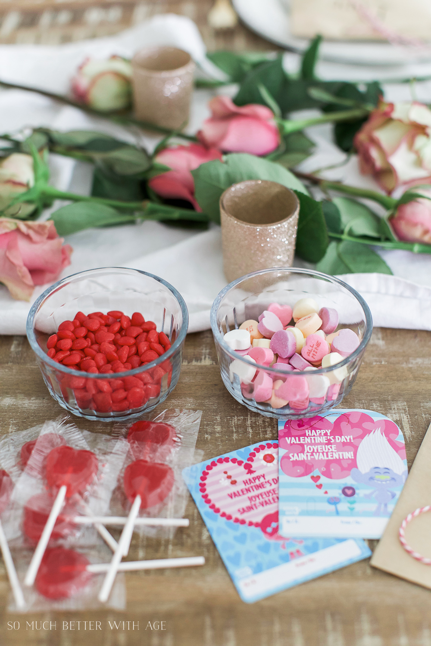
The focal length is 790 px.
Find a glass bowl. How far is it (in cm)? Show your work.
Position in the image: (288, 293)
Opposite edges: (213, 303), (362, 358)
Span in the image = sqrt((362 - 213)^2 + (358 - 303)^2) = 159 px
Physical span ≈ 10.9 cm
Depth = focal length * physical span / span in the image = 790 * 10.9 / 159 = 54.2 cm
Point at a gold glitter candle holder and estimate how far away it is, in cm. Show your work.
Position in the image: (257, 226)
Opposite edges: (243, 275), (267, 181)
Span in the image = sqrt((267 - 243)^2 + (275 - 181)^2) = 97 px
Physical span ≈ 7.0 cm
Depth = focal length * physical span / span in the image = 790 * 7.0 / 97 = 57.0 cm
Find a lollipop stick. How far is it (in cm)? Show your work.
Position in the image: (150, 564)
Opposite edges: (86, 568), (204, 560)
Span in the image = sqrt((204 - 86)^2 + (568 - 560)^2) = 118 px
Physical span ≈ 6.6 cm
Depth = focal length * physical span / span in the image = 790 * 6.6 / 118 = 44.2 cm
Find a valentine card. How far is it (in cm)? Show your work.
Position in the image: (256, 524)
Opposite edges: (204, 462), (308, 580)
Span in the image = sqrt((308 - 204)^2 + (580 - 462)^2) = 157 px
Physical span ≈ 9.1 cm
Depth = focal length * physical span / span in the image = 790 * 9.1 / 157 = 45.8 cm
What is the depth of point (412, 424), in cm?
50.8
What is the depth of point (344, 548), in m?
0.446
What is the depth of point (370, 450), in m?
0.493
